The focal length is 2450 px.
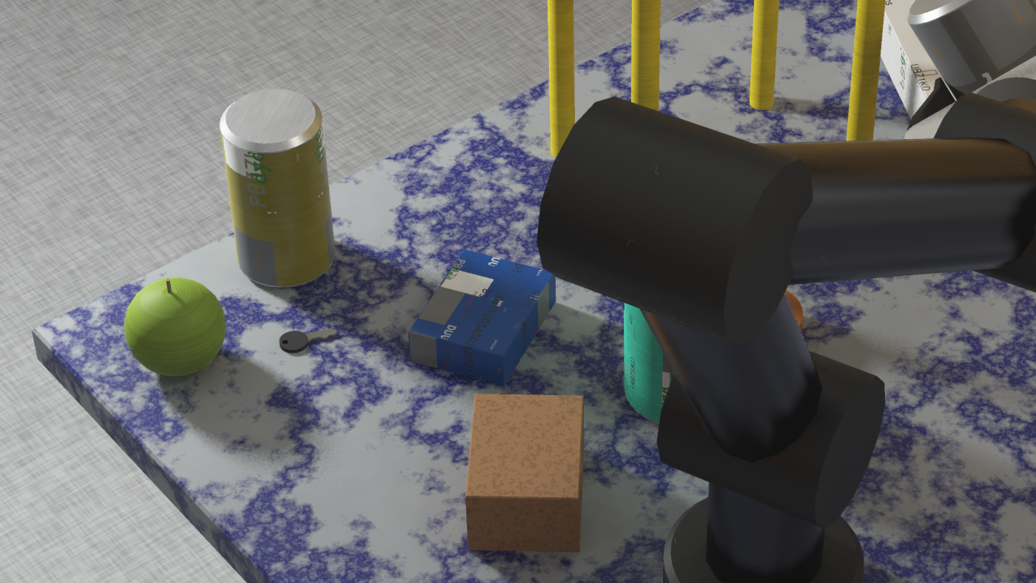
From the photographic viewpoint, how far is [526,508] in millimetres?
1430

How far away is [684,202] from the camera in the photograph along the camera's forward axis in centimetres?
106.2

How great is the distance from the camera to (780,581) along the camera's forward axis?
53.91 inches

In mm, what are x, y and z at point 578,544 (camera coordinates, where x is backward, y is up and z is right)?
(-1448, -150, 36)

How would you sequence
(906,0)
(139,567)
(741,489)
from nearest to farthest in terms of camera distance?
(741,489) → (906,0) → (139,567)

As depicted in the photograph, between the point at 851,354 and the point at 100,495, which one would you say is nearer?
the point at 851,354

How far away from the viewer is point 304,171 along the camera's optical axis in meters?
1.58

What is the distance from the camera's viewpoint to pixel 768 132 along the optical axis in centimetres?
175.3

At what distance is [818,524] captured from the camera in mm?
1305

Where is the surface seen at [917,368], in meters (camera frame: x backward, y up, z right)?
(-1.565, -0.049, 0.255)

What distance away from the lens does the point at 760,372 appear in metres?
1.20

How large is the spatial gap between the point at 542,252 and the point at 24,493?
1505mm

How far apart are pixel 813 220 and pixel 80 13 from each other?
216.7 cm

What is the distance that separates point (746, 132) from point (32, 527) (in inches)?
40.43

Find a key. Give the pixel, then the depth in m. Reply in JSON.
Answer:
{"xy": [303, 339], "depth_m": 1.595}

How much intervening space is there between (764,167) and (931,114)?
1.402ft

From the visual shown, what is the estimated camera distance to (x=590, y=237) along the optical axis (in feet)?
3.55

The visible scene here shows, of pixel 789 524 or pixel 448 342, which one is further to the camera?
pixel 448 342
